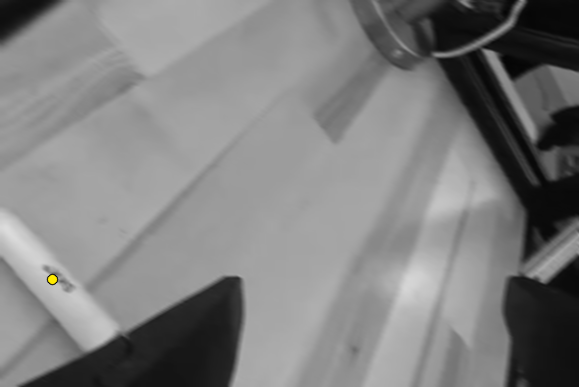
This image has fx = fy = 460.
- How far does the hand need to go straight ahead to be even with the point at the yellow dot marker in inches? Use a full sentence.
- Projected onto the approach axis, the distance from the fingertips to the point at the yellow dot marker comes to 1.1 in.
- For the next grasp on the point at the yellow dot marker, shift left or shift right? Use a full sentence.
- To reach the point at the yellow dot marker, the hand has to go left.
